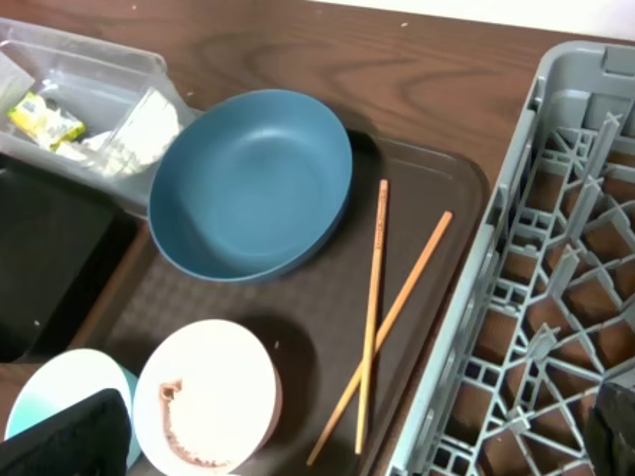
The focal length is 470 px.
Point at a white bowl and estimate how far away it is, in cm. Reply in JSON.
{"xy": [213, 353], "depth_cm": 40.0}
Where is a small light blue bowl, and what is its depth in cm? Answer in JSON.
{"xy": [250, 187], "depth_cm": 48.0}
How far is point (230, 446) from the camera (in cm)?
36.9
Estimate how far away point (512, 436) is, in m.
0.332
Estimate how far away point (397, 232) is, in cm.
42.3
